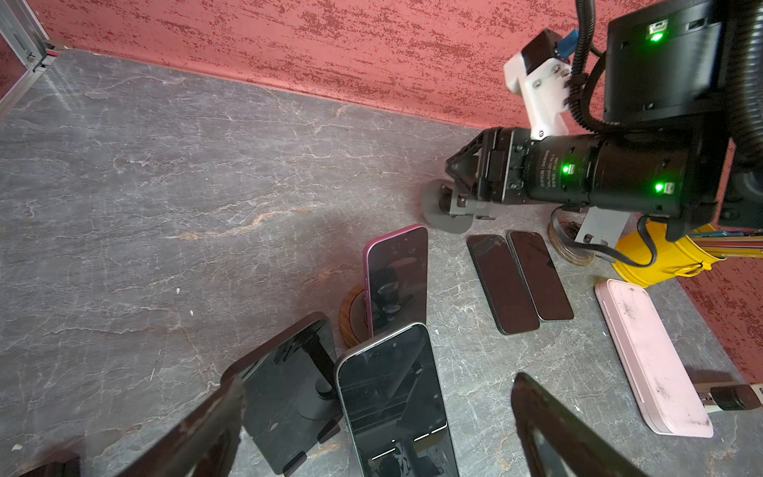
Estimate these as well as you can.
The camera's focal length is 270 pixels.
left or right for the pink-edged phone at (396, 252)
right
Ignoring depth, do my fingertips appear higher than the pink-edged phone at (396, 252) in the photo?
no
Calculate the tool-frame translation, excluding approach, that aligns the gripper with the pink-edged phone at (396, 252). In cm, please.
1.8 to the right / 3.2 down
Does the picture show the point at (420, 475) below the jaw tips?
yes
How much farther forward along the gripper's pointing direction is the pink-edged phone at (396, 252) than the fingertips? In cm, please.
14.7
